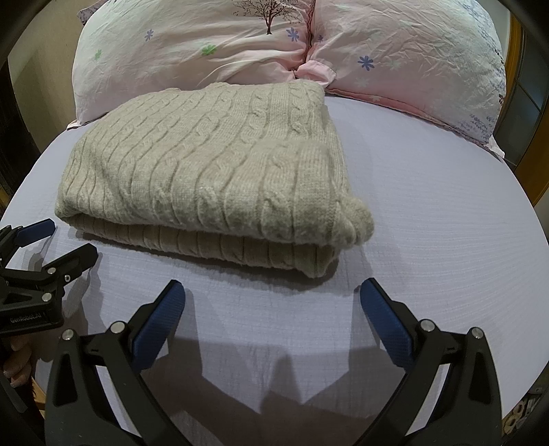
What depth would a depth sensor at the camera report for the point at (159, 235)? (Unit: centimetres)
Approximately 12.0 cm.

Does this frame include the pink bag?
No.

What depth would a depth sensor at the camera report for the sheet at (446, 205)? (Unit: centimetres)
Approximately 16.0 cm.

